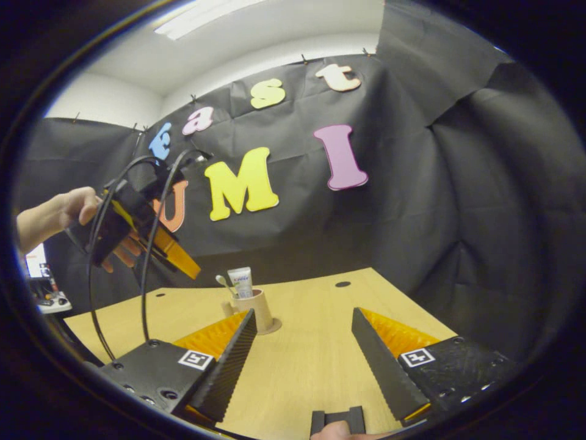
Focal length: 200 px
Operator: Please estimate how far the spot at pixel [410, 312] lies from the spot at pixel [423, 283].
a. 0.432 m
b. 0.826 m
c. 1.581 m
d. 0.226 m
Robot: a. 0.432 m
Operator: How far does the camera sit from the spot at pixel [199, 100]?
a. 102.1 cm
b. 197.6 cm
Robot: a. 102.1 cm
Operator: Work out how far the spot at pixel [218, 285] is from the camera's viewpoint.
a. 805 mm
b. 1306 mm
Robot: a. 805 mm
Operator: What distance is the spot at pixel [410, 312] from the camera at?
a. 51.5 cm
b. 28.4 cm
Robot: b. 28.4 cm
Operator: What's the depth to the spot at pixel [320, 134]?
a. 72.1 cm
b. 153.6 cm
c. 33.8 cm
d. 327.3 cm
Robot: a. 72.1 cm
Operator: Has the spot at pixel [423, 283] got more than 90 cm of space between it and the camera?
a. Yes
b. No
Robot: b. No
